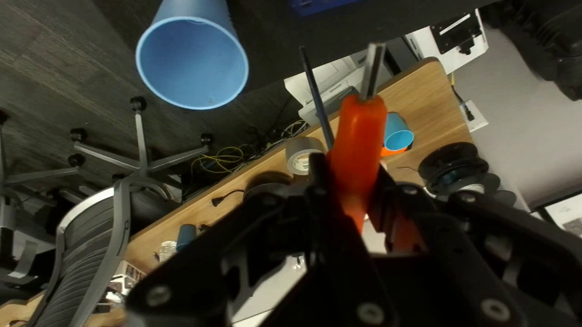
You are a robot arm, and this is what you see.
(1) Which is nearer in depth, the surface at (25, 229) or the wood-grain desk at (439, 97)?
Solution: wood-grain desk at (439, 97)
